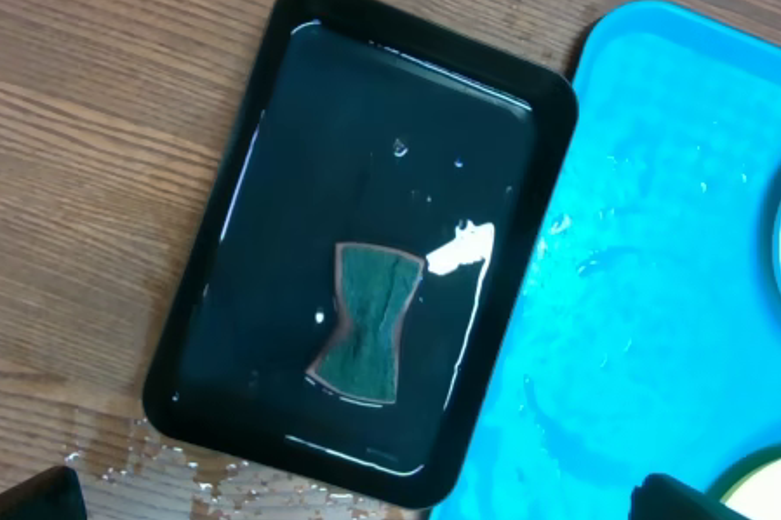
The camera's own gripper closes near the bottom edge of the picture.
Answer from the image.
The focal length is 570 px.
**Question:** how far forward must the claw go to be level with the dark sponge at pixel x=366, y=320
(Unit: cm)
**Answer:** 22.7

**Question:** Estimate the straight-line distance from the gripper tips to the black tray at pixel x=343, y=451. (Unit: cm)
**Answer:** 26.9

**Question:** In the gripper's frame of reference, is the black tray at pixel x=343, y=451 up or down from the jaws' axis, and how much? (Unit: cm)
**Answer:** 17.1 down

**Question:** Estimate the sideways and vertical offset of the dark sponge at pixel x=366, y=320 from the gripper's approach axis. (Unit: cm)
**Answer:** 0.5 to the right and 8.9 down

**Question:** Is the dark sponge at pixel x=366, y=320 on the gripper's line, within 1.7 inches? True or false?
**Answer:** False

